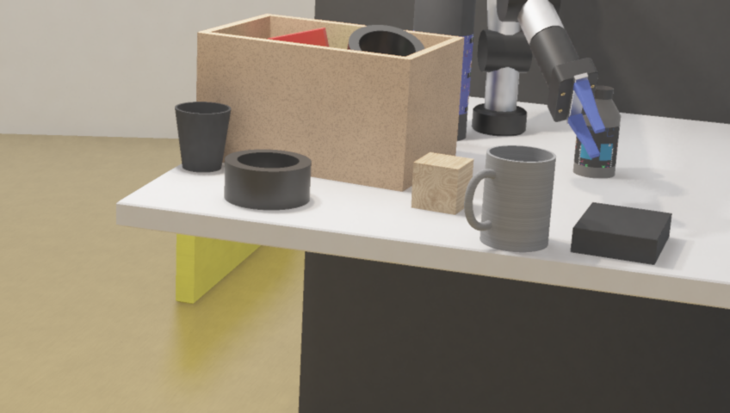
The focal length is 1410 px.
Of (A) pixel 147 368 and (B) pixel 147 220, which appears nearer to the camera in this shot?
(B) pixel 147 220

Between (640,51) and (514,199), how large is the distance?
31.74 inches

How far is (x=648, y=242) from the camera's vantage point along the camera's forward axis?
1551mm

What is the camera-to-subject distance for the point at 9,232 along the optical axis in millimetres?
3585

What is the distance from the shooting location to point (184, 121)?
71.12 inches

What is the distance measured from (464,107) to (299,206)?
44.5cm

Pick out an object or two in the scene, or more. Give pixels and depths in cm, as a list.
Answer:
- box [621, 233]: 156.3 cm

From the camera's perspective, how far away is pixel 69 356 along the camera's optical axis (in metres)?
2.844

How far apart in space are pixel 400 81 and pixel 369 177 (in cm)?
13.4

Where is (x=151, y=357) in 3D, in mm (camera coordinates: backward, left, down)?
(-2861, 433, 306)

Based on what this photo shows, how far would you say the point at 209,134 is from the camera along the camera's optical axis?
71.22 inches

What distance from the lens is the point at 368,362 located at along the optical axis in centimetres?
255.0

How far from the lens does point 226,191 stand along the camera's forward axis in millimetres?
1706

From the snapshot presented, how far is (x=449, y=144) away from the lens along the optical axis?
1.932 metres

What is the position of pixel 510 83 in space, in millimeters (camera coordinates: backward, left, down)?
(-2101, -217, -184)

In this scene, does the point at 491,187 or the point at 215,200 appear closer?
the point at 491,187

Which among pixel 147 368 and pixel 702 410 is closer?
pixel 702 410

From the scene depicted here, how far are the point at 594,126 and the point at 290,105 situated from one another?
400 mm
